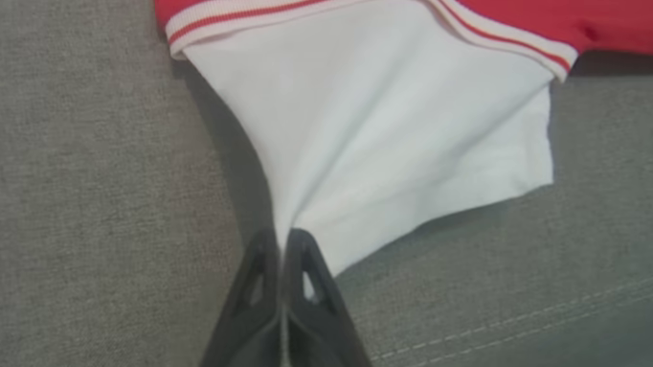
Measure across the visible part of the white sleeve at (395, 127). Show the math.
True size ≈ 8.3 cm
Edge pixels: (343, 4), (435, 218)
Size in pixels = √((435 − 343)² + (218 − 4)²) = 233 px
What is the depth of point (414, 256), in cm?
17.3
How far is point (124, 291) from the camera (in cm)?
15.0
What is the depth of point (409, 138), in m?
0.151
